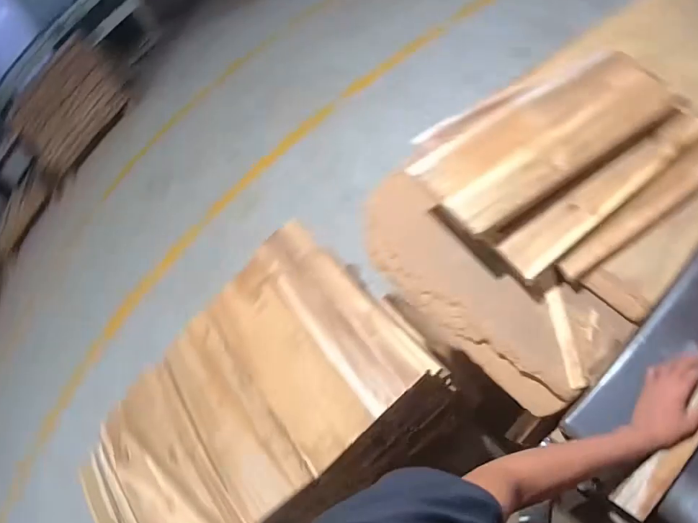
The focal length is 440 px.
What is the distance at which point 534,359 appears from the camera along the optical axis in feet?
2.175

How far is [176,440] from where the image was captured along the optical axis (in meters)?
0.927

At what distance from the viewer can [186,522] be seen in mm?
786

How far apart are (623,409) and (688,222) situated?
38.0cm

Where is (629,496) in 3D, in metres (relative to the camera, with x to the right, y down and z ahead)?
(0.376, 0.336, 0.464)

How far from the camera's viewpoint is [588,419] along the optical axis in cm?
55.8

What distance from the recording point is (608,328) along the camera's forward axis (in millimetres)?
626

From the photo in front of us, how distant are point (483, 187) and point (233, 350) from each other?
66.9 centimetres

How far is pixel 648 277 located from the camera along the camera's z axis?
0.626 meters

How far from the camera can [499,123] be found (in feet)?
2.554

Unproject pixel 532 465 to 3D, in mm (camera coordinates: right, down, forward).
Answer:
(189, 222, 411)

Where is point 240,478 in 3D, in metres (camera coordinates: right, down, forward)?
(-0.252, 0.439, 0.833)

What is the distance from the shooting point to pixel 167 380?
41.37 inches

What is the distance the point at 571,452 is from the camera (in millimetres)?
432
